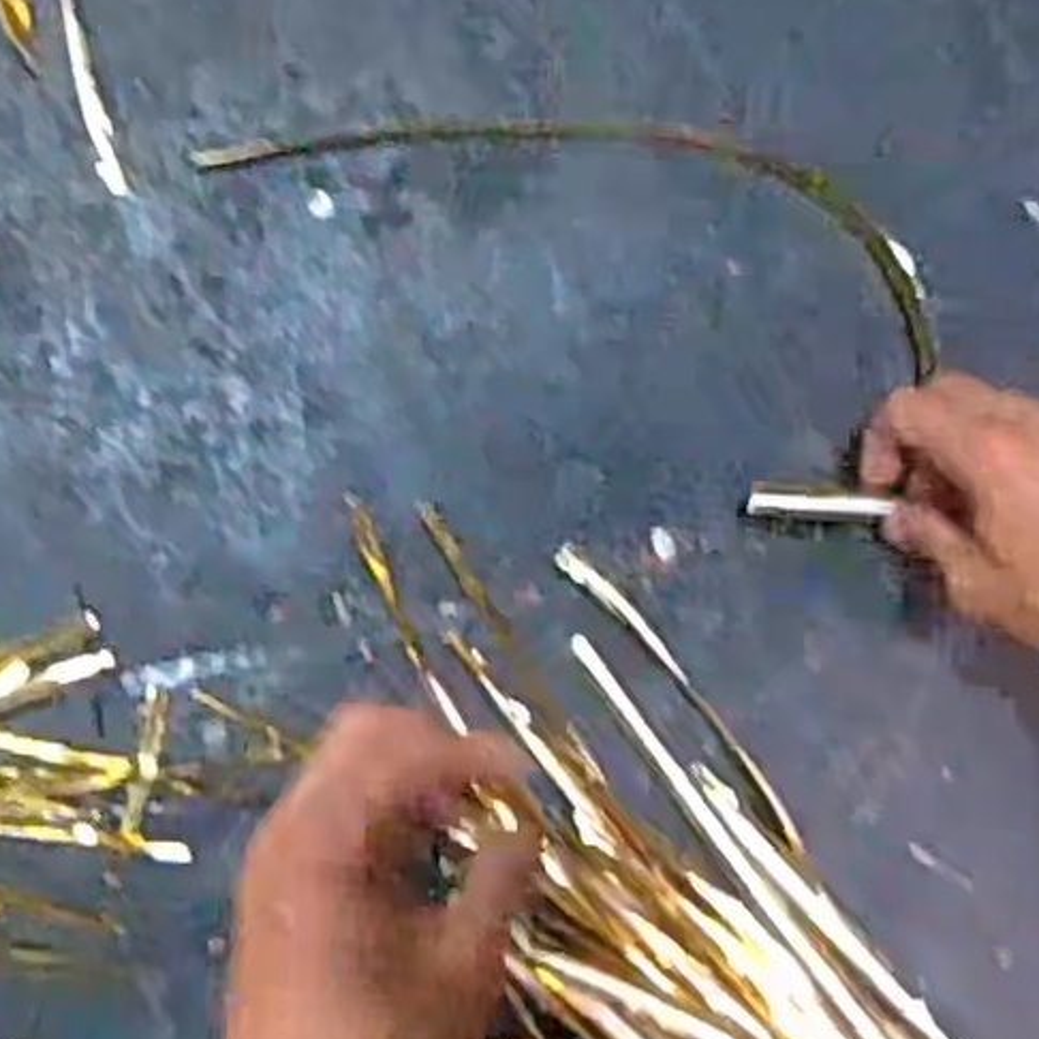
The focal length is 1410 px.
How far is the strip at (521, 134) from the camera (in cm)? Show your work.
Endpoints: (199, 152), (937, 367)
True span: about 33.8 cm
Span in pixels = sqrt((937 - 199)^2 + (367 - 152)^2) = 769 px
Depth = focal length * true span / span in pixels = 1410 * 33.8 / 769 = 62.0 cm
